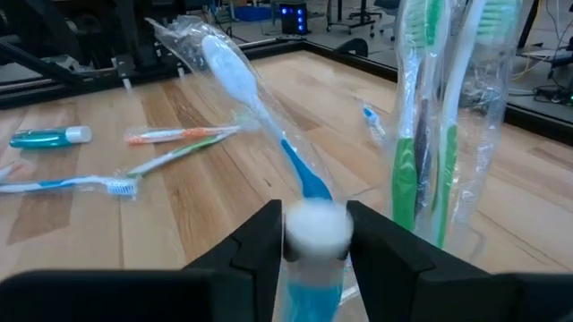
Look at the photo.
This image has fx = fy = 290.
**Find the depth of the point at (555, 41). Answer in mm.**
3055 mm

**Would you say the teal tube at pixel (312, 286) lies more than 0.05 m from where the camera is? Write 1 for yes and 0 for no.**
1

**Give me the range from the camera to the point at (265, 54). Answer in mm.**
699 mm

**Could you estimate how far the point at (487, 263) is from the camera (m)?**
0.201 m

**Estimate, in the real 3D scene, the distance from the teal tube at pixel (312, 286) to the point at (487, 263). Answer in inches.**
6.8 in

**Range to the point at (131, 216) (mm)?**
263 mm

